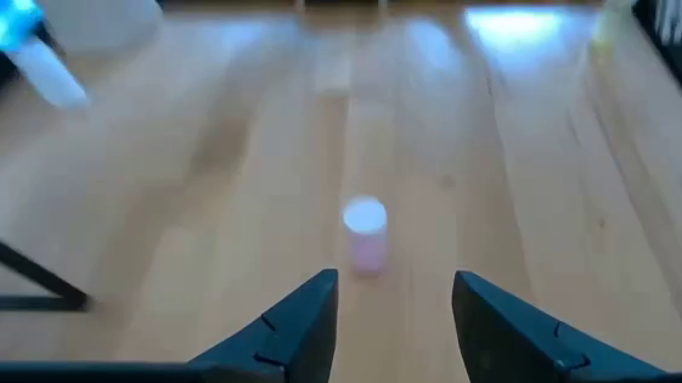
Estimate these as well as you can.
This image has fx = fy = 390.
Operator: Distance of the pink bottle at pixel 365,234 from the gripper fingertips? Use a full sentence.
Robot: Distance from the claw tips to the pink bottle at pixel 365,234 is estimated at 13.2 cm.
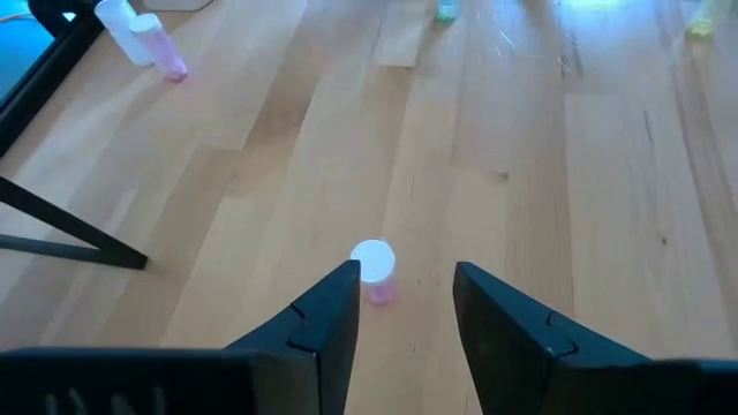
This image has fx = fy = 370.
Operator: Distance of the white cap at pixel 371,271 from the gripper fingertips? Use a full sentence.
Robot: Distance from the claw tips to the white cap at pixel 371,271 is estimated at 10.7 cm.
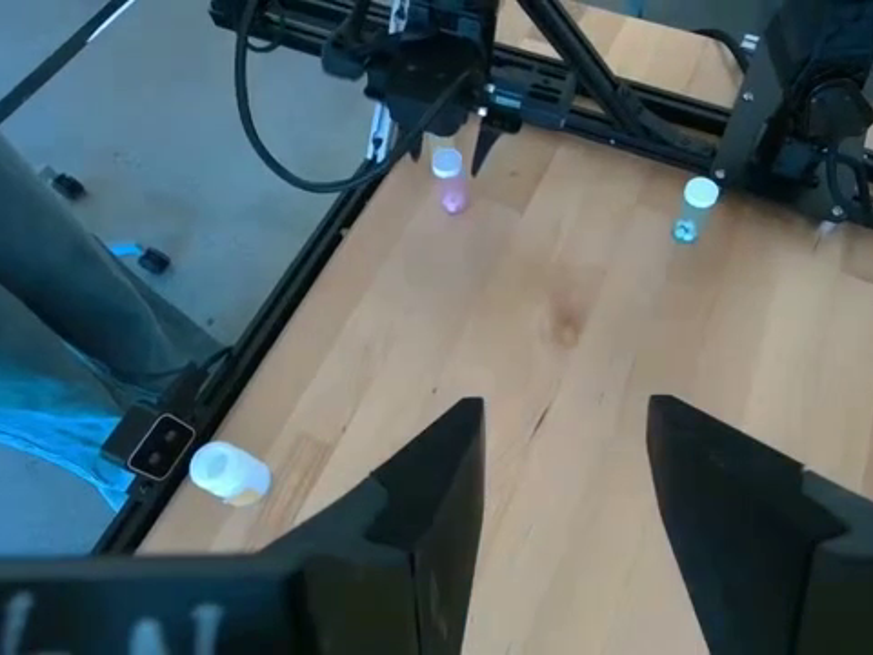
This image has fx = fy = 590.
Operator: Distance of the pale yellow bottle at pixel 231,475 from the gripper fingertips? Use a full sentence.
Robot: Distance from the claw tips to the pale yellow bottle at pixel 231,475 is estimated at 36.9 cm.
